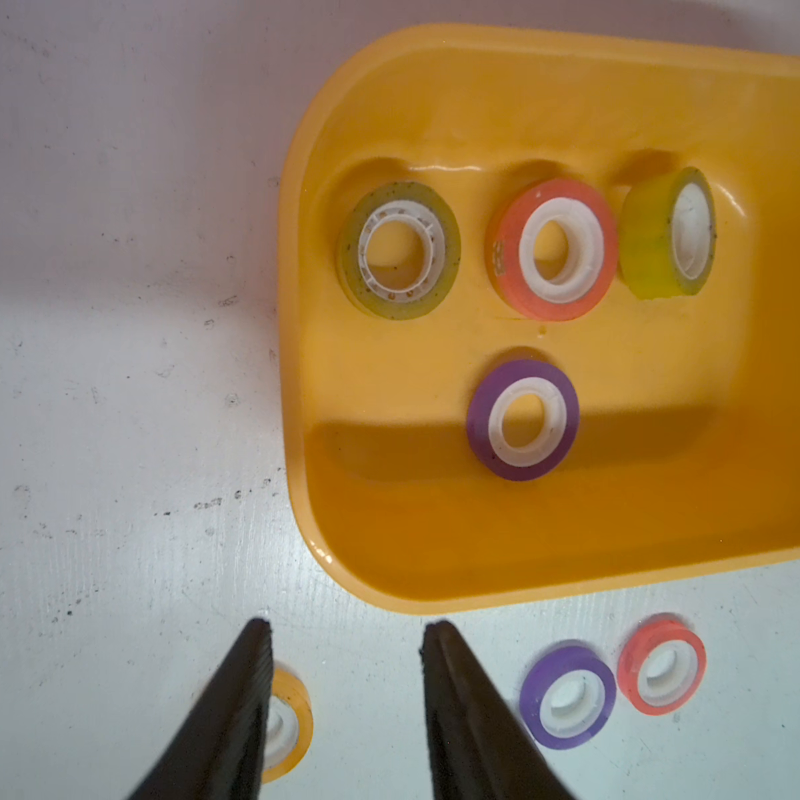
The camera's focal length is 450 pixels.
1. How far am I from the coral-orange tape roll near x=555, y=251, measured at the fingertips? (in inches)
7.0
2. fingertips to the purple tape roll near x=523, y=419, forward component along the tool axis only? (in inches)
4.8
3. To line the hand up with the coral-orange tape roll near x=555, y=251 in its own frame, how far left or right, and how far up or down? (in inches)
right: 3.7; up: 2.0
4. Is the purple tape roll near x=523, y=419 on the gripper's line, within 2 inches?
no
